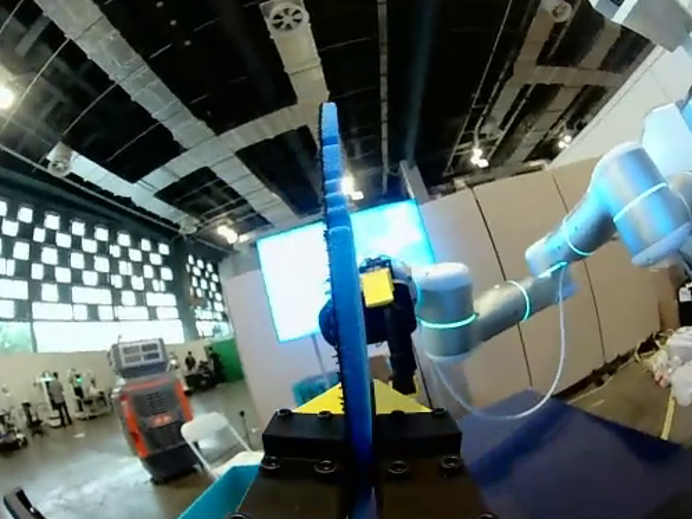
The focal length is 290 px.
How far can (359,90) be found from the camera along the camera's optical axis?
472.2 centimetres

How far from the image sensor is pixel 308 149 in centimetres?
585.3

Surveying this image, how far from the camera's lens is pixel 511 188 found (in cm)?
203.6

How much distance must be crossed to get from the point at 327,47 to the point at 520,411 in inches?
193.29

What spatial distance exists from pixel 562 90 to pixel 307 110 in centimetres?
547.6

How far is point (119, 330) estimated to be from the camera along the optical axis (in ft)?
17.59

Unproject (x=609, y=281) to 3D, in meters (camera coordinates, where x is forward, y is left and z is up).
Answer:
(1.756, -2.252, -0.163)

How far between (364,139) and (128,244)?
21.780 feet

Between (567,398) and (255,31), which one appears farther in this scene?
(255,31)

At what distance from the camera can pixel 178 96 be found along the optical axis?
3809mm

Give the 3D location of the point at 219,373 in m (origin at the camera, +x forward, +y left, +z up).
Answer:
(6.417, 3.176, -2.793)

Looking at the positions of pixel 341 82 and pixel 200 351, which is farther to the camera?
pixel 200 351

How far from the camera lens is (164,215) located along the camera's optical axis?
6215 mm

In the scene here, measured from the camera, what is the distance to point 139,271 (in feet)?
21.33

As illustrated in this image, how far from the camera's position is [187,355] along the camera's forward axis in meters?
6.23

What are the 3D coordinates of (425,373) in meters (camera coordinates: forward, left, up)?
(2.048, -0.592, -0.868)

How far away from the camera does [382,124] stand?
565.7cm

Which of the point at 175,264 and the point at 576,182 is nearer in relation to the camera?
the point at 576,182

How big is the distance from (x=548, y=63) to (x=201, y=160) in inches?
272.84

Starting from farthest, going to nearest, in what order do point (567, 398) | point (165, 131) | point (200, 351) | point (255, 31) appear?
point (200, 351) > point (165, 131) > point (255, 31) > point (567, 398)

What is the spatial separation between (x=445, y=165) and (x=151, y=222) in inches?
324.72

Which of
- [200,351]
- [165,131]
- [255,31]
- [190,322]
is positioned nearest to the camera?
[255,31]

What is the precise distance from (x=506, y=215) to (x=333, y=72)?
3.86 metres
